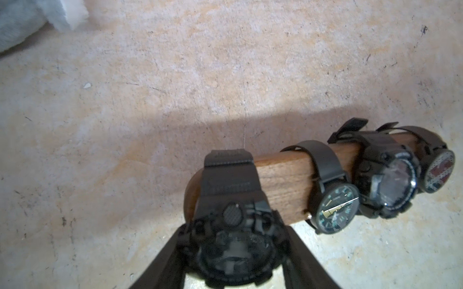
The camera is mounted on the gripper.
For the jaws to reach the watch at (233, 225), they need to travel 0.0 inches left, 1.2 inches up and 0.7 inches back.
